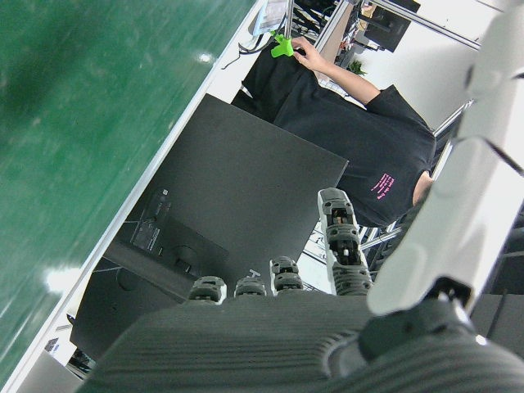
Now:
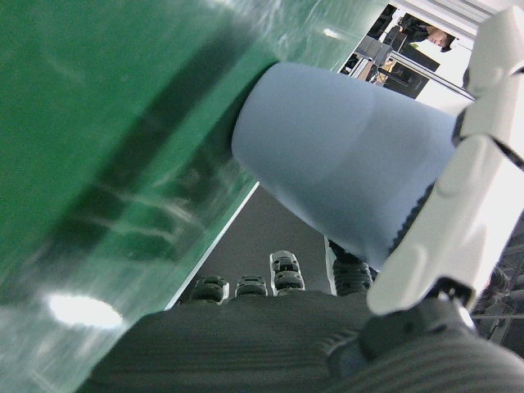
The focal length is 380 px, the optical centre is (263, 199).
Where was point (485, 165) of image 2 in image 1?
moved
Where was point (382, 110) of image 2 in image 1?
out of view
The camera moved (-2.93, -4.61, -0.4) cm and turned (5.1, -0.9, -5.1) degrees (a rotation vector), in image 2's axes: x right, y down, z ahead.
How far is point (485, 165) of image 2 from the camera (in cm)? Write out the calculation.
Match in image 1: it moved, so can't triangulate
Depth ≈ 7.5 cm
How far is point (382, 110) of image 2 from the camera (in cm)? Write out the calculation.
Match in image 1: out of view, so can't triangulate
Depth ≈ 12.9 cm
